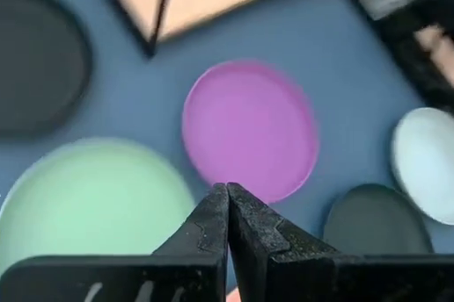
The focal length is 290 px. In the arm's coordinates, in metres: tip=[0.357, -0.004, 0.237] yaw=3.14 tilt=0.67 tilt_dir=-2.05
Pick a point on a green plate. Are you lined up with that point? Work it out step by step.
Green plate: at (88, 204)
Where the gripper would land, going straight down: (140, 208)
Gap right in the image ≈ -0.055 m
Gap up in the image ≈ 0.003 m
Image right, in the arm's axes = (cos(yaw), sin(yaw)) = (cos(3.14), sin(3.14)) = (-1.000, 0.002)
Image up, in the arm's axes = (-sin(yaw), cos(yaw)) = (-0.002, -1.000)
Move = gap right * image right + gap up * image up = -0.055 * (-1.000, 0.002) + 0.003 * (-0.002, -1.000) = (0.055, -0.003) m
New position = tip + move = (0.357, -0.004) + (0.055, -0.003) = (0.412, -0.007) m
Distance to move = sqrt(0.055^2 + (-0.003)^2) = 0.055 m
Lined up (within 0.02 m)? 0.055 >= 0.02, so no
